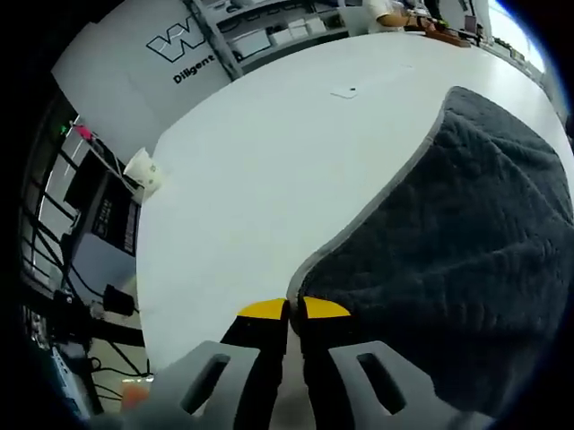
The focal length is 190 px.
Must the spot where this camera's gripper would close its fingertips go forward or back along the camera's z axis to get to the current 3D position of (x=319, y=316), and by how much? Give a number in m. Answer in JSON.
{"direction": "back", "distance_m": 0.047}

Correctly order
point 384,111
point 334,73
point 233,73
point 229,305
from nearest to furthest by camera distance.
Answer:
point 229,305, point 384,111, point 334,73, point 233,73

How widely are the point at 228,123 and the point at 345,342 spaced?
42.3cm

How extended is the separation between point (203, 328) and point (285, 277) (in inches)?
3.99

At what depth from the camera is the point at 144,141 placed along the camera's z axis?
5.582ft

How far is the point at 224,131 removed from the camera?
34.5 centimetres

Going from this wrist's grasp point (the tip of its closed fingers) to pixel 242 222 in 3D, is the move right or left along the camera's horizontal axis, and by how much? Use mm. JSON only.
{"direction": "left", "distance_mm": 48}

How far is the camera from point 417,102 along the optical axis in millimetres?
210

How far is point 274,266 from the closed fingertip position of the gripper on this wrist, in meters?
0.037

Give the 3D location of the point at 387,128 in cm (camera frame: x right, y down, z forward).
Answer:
(12.3, -10.8, 19.9)

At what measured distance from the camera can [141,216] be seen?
0.310 m

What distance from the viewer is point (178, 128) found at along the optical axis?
21.24 inches

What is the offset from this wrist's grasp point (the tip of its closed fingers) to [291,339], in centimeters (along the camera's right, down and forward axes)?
(0.4, 4.3, -0.4)

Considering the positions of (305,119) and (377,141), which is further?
(305,119)

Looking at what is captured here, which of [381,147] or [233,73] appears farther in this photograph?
[233,73]

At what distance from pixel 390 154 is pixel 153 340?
363 mm

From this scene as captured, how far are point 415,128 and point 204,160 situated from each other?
33.8 centimetres

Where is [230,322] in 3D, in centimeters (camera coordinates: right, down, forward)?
(-5.4, 9.7, 14.4)

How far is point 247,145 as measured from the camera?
27.8cm

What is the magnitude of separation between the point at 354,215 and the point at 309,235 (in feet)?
0.140

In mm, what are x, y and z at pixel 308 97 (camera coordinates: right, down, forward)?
(33, -220, 307)

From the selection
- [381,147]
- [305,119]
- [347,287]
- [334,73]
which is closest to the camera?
[347,287]

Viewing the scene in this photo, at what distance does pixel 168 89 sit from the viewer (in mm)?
1512

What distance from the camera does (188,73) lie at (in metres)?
1.533

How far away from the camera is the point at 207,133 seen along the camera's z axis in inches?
14.87

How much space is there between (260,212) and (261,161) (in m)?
0.082
